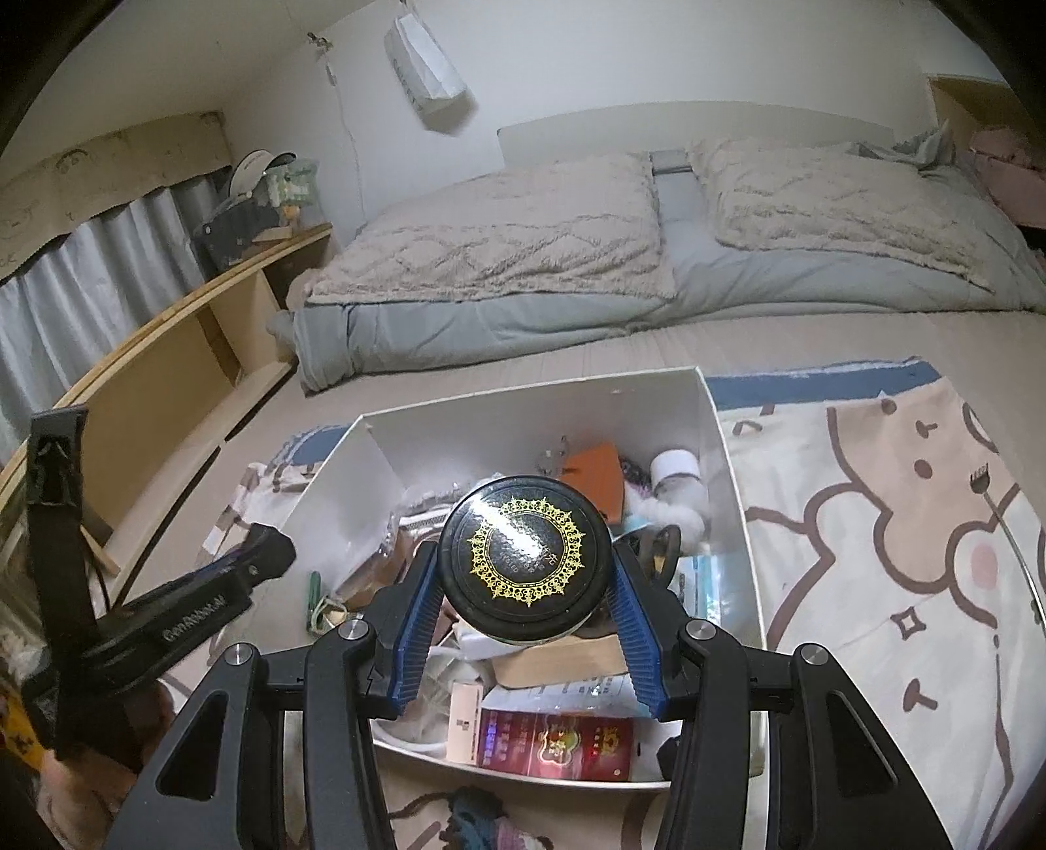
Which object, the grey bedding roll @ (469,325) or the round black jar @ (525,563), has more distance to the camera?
the grey bedding roll
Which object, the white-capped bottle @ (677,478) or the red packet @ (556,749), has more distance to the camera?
the white-capped bottle
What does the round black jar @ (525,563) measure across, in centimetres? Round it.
~5 cm
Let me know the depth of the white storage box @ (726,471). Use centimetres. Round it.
~20 cm
